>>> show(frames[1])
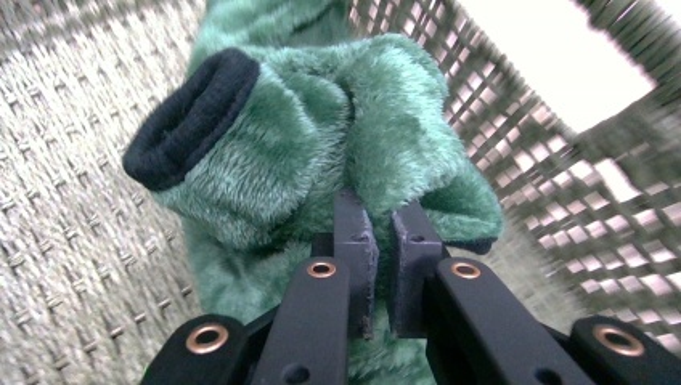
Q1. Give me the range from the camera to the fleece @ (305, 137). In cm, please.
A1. 11.1 cm

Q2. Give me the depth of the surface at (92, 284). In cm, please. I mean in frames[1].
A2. 15.5 cm

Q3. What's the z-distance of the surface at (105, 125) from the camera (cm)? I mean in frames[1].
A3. 17.8 cm

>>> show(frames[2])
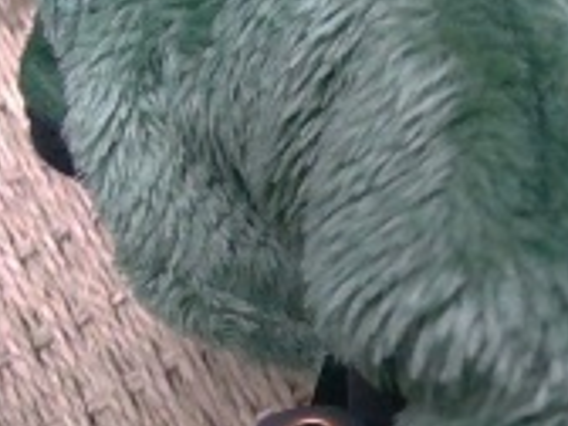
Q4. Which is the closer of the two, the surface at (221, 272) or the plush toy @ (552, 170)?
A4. the plush toy @ (552, 170)

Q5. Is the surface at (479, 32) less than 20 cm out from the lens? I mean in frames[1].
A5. yes

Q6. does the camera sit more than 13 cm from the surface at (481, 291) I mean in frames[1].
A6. no

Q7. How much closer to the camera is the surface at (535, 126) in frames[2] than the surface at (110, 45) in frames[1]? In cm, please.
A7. 12.1 cm

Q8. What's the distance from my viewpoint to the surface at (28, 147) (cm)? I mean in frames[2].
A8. 24.6 cm

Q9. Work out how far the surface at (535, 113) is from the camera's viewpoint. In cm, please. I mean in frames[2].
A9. 7.2 cm

